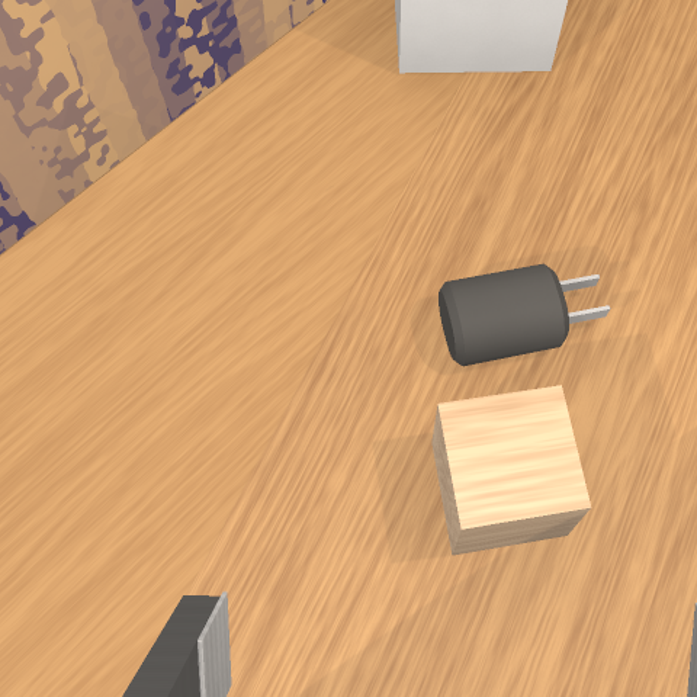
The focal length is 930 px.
To bring the tool in line with the charger, nudge it right.
In the left-right direction, point (585, 394) is displaced from the claw by 1.7 inches to the right.
From the hand's current position, the cube at (508, 469) is to the right.
Aligning the TCP with point (147, 150) requires a shift to the left.
